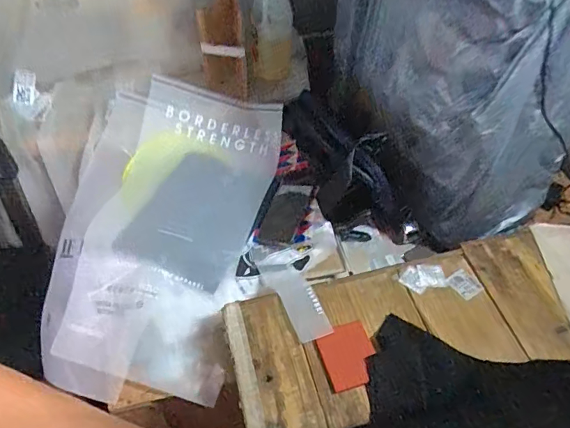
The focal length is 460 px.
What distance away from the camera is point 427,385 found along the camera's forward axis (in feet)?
1.97

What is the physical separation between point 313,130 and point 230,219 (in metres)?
0.26

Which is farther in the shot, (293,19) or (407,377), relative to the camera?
(293,19)

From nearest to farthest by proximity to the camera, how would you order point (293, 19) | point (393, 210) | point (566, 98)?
point (566, 98) → point (393, 210) → point (293, 19)

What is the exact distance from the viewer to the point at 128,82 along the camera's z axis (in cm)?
100.8

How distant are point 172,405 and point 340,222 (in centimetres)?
42.5

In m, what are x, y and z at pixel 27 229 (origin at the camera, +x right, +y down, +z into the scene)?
(-0.618, 0.038, 1.095)

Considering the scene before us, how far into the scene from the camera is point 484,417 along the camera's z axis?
545 millimetres

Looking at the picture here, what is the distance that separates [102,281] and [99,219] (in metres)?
0.17

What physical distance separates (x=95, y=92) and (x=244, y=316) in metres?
0.68

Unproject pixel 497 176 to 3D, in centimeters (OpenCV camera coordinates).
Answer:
(34.2, -6.0, 73.2)

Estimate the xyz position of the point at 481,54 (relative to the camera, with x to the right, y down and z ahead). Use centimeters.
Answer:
(27.0, -22.0, 62.8)

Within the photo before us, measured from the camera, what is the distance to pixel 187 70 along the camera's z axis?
1.06 m

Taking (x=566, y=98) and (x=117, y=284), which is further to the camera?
(x=117, y=284)

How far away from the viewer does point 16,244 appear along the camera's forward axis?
1.12 metres

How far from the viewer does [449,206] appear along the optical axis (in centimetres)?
81.8

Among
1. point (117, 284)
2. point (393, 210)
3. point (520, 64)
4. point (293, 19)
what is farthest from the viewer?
point (293, 19)

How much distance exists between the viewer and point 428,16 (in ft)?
2.30

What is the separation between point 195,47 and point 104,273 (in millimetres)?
521

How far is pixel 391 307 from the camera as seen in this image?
28.23 inches

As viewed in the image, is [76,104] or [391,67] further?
[76,104]

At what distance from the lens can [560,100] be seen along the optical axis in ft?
2.17

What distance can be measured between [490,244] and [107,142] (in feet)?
2.59
